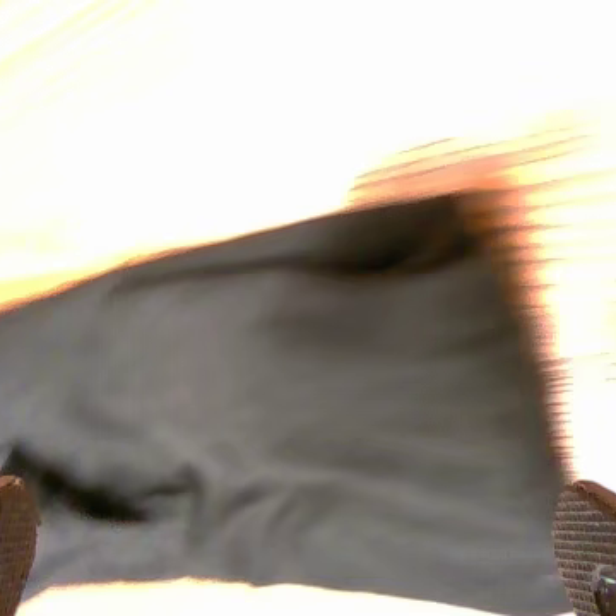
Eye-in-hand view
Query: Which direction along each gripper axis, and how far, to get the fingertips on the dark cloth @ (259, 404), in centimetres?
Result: 1.7 to the left / 7.7 down / 14.2 forward
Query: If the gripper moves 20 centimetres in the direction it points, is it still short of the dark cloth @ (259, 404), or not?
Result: no
